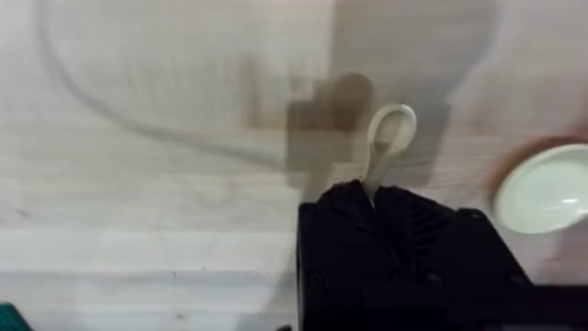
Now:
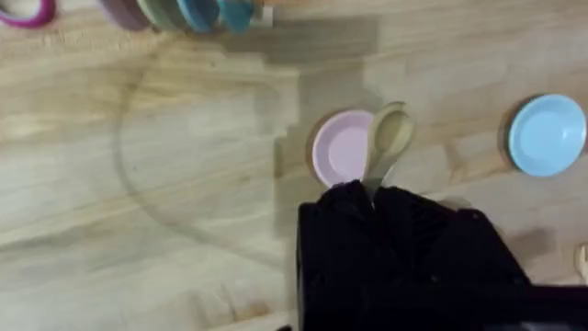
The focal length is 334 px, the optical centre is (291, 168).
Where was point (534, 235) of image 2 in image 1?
out of view
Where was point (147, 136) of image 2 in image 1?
out of view
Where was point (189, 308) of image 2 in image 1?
[237, 88]
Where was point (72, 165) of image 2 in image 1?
out of view
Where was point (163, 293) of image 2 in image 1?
[201, 50]
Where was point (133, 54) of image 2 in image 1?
out of view
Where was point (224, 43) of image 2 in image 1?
out of view
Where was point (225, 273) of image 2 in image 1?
[311, 43]
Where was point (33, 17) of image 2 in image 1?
out of view
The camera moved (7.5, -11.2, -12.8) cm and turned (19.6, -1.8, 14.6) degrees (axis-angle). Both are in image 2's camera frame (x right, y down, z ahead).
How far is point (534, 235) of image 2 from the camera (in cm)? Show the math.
Match in image 1: out of view, so can't triangulate
Estimated depth ≈ 35.9 cm
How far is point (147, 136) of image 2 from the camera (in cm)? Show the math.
Match in image 1: out of view, so can't triangulate
Estimated depth ≈ 30.8 cm
